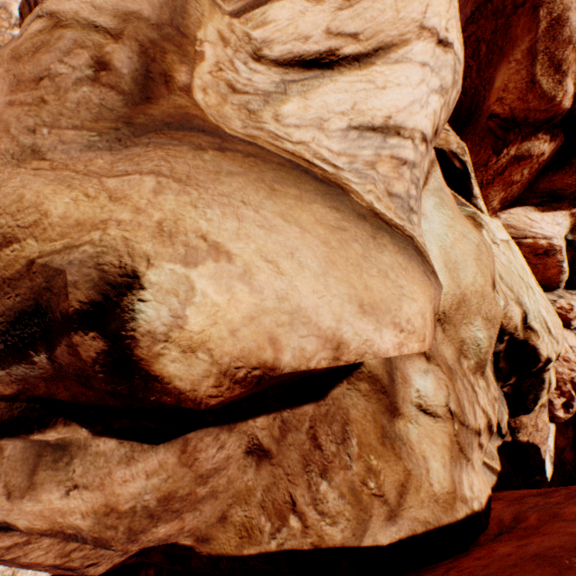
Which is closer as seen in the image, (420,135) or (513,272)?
(420,135)

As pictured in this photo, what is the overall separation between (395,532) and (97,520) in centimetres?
455

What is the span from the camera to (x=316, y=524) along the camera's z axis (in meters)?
4.48

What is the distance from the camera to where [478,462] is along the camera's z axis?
640 centimetres

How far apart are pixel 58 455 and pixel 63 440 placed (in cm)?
22

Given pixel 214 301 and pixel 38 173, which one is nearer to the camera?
pixel 214 301

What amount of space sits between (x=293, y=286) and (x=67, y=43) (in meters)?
5.06

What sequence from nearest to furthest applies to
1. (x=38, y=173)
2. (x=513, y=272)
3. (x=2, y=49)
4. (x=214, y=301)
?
(x=214, y=301) < (x=38, y=173) < (x=2, y=49) < (x=513, y=272)

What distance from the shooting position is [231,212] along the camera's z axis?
3.07 m

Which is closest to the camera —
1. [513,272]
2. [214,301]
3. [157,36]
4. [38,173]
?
[214,301]

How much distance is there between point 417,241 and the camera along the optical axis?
3711 mm

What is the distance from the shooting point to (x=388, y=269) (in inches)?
129

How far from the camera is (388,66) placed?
14.8ft

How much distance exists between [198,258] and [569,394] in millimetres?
16259

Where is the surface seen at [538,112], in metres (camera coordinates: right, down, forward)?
(9.79, -6.84, 11.25)

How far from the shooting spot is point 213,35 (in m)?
5.00

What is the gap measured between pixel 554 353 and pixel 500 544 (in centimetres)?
572

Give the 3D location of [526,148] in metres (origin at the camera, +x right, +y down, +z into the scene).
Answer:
(9.92, -5.81, 11.95)

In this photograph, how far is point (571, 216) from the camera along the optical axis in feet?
41.3

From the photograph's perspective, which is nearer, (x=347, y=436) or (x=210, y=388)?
(x=210, y=388)

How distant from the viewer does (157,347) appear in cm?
258

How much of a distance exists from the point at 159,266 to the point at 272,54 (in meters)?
4.77

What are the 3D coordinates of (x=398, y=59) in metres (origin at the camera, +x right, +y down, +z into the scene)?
(1.73, -3.57, 4.51)
